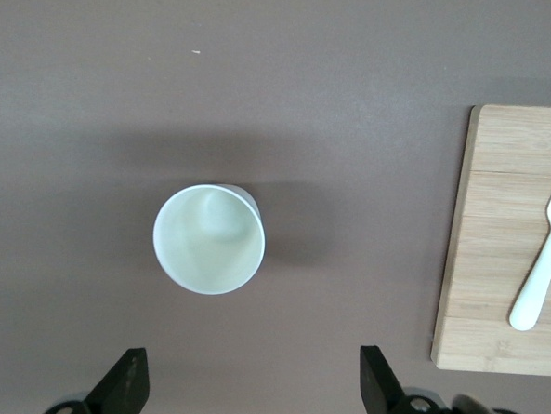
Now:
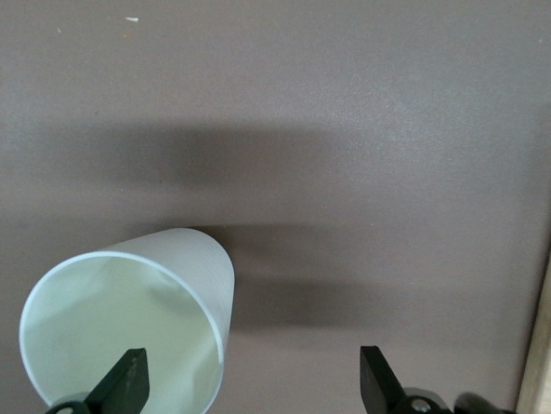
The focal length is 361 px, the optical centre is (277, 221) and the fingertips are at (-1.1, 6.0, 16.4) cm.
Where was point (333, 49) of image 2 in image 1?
[321, 71]
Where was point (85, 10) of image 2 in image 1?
[166, 46]
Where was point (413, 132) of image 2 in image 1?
[371, 123]
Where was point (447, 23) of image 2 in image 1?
[390, 56]
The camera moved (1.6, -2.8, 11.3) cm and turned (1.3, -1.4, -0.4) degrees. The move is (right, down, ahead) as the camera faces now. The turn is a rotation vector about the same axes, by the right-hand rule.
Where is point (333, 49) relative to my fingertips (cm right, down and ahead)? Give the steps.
Same point in image 1: (321, 71)
Lens distortion: small
Without the rotation = (321, 71) rotated by (-1.3, 1.4, 0.4) degrees = (331, 80)
Parallax in y = 80 - 49 = 31 px
Pixels from centre = 80 - 221 = -141 px
Depth = (focal length * move down - pixels from centre * move ahead) / parallax = (361 * (-2.8) - (-141) * 11.3) / 31 = (-1010.8 - (-1593.3)) / 31 = 582.5 / 31 = 18.8 cm
Right of the camera = (x - centre x) * depth / focal length = (333 - 277) * 18.8 / 361 = 2.9 cm
Down from the camera = (y - centre y) * depth / focal length = (49 - 221) * 18.8 / 361 = -9.0 cm
Offset = (right, down, depth) - fingertips = (2.9, -9.0, 18.8) - (-1.1, 6.0, 16.4) = (4.0, -15.0, 2.4) cm
Is that point where the fingertips would close? no
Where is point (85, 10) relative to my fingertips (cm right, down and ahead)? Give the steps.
Same point in image 1: (166, 46)
Lens distortion: small
Without the rotation = (166, 46) rotated by (-1.3, 1.4, 0.4) degrees = (178, 56)
Parallax in x = 178 - 85 = 93 px
Pixels from centre = 178 - 277 = -99 px
Depth = (focal length * move right - pixels from centre * move ahead) / parallax = (361 * 1.6 - (-99) * 11.3) / 93 = (577.6 - (-1118.7)) / 93 = 1696.3 / 93 = 18.2 cm
Right of the camera ~ -9.8 cm
Down from the camera ~ -10.7 cm
Offset = (right, down, depth) - fingertips = (-9.8, -10.7, 18.2) - (-1.1, 6.0, 16.4) = (-8.7, -16.7, 1.8) cm
Is that point where the fingertips would close? no
